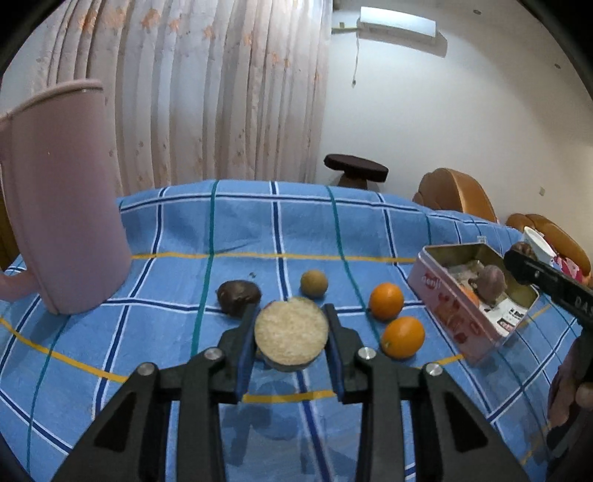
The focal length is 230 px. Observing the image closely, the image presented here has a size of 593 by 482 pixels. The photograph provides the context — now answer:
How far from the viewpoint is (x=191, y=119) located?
855 millimetres

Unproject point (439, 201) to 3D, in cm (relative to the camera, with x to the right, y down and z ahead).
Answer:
(107.3, -37.5, 134.5)

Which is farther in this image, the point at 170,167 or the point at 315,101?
the point at 315,101

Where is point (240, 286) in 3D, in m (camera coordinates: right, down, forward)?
(-0.042, 0.028, 0.191)

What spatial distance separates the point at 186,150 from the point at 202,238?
2.995 ft

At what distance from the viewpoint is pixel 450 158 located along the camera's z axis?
5.993ft

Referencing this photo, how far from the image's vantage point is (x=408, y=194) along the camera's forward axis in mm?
2255

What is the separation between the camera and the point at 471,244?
275 millimetres

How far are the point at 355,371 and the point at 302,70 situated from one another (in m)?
2.147

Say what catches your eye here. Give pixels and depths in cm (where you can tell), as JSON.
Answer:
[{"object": "tall pink jug", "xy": [59, 200]}, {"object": "tin", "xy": [455, 319], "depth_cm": 18.1}, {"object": "round pale cut fruit", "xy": [291, 330], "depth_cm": 9.6}, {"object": "stool", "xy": [355, 172], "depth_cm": 182.9}, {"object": "small tan fruit", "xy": [314, 283], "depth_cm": 21.3}, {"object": "dark brown fruit", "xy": [239, 296], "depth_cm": 18.0}]

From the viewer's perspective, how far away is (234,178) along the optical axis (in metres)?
1.249

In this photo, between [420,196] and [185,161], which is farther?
[420,196]

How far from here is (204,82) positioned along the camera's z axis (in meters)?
0.780

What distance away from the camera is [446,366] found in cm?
15.3

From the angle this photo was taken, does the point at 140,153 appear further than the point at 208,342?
Yes

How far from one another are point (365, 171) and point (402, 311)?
6.029 ft

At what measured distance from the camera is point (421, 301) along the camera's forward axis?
23.0cm

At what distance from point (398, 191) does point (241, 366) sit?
265.1 cm
